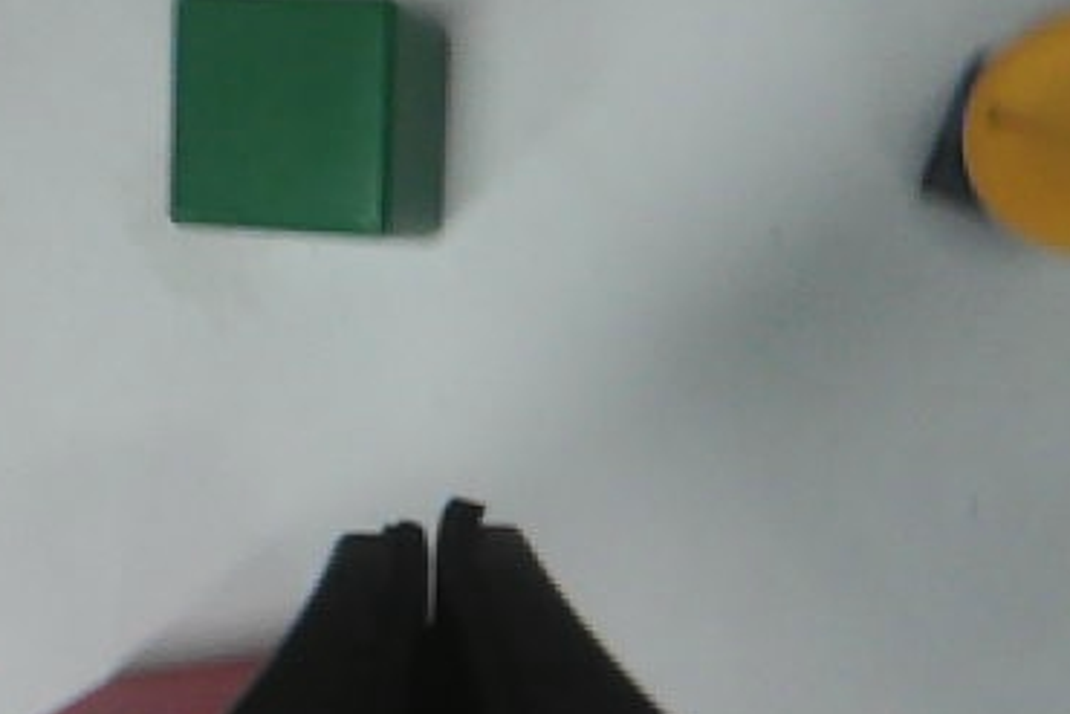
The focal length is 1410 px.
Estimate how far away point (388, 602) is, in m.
0.11
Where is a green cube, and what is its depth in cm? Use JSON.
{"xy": [310, 99], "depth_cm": 28.8}
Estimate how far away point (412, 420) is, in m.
0.34
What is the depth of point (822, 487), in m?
0.31
